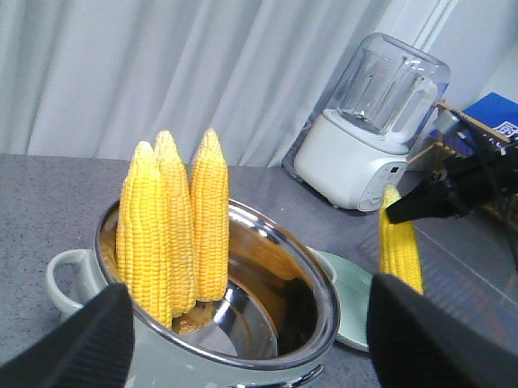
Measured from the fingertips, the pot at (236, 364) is 221 millimetres away.
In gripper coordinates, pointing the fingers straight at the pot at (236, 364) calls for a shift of 7 millimetres left and 159 millimetres down.
